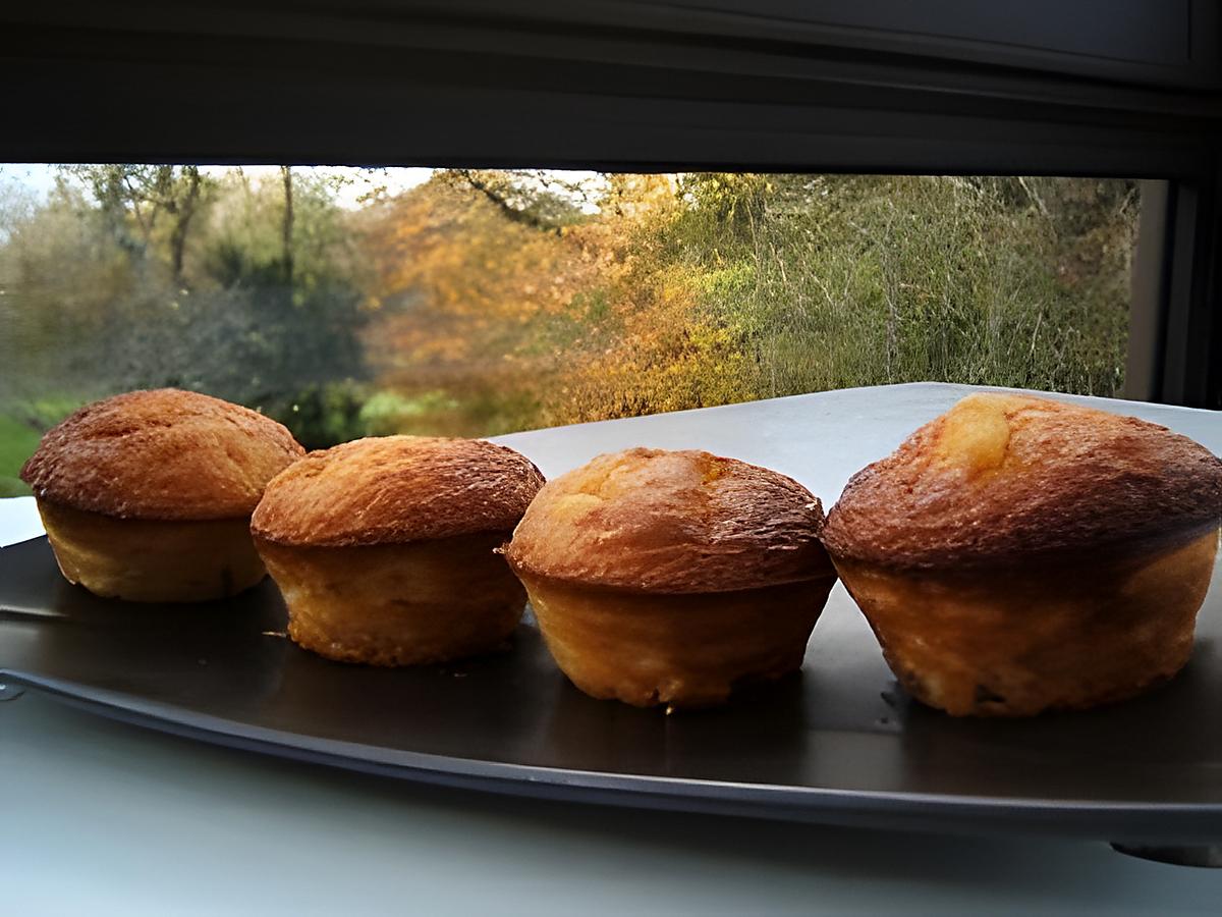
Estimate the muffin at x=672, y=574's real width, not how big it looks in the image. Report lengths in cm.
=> about 7.0 cm
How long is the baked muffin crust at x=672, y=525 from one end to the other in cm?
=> about 6.7 cm
